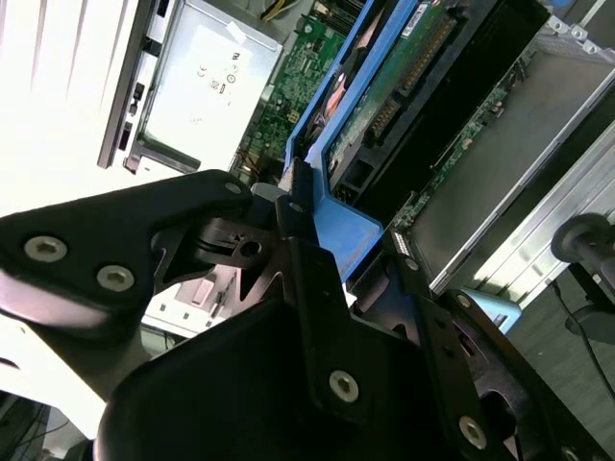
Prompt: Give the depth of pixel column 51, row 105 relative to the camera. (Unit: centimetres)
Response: around 46.1 cm

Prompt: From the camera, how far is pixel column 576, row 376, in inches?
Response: around 76.5 in

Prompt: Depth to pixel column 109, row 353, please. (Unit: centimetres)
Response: around 6.6 cm

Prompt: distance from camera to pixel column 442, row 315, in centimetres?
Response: around 10.0 cm

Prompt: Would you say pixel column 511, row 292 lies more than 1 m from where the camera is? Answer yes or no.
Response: no

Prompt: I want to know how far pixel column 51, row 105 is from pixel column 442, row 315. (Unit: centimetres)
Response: around 53.0 cm

